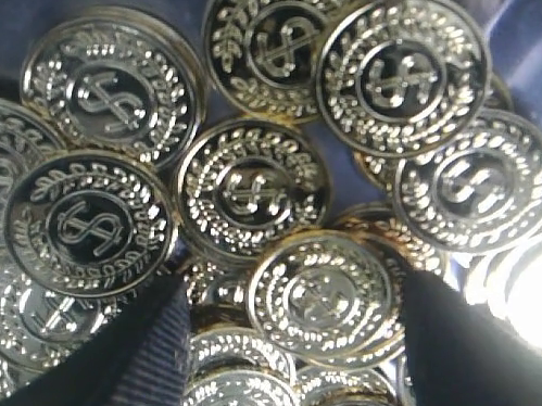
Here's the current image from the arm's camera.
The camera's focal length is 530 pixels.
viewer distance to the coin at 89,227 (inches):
4.6
